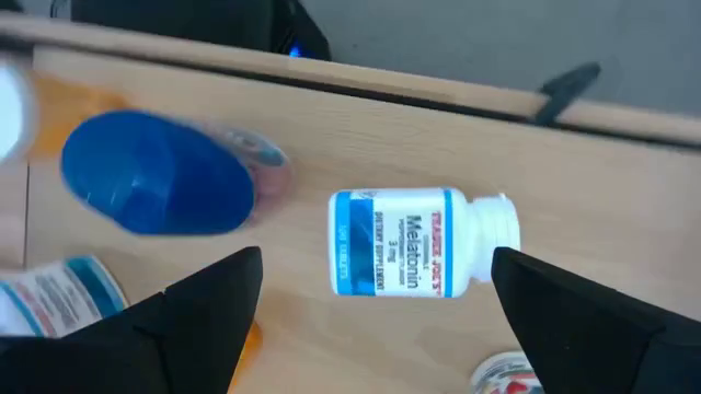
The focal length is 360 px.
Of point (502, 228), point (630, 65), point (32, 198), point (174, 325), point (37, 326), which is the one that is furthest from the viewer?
point (630, 65)

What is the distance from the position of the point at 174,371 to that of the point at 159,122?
0.287ft

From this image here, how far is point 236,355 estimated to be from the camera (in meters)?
0.088

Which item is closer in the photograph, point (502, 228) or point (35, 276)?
point (502, 228)

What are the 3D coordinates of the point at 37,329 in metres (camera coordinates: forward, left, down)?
(0.175, 0.154, 0.065)

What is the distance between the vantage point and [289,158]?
20.3 centimetres

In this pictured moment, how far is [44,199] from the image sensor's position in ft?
0.774

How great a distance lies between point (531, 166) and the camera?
181 mm

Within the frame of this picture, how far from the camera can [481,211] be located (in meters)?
0.159

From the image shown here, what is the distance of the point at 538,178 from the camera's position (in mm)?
181

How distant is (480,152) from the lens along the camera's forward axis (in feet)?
0.604

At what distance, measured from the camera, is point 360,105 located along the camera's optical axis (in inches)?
7.52

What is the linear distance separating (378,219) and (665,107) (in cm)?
126.5

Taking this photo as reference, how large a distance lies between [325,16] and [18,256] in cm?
111.0

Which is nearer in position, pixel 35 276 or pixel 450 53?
pixel 35 276

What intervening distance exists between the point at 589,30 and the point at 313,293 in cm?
121.1

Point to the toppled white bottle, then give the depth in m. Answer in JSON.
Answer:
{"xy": [414, 241], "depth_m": 0.157}

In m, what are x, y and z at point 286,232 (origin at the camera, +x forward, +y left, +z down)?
(0.209, 0.036, 0.019)
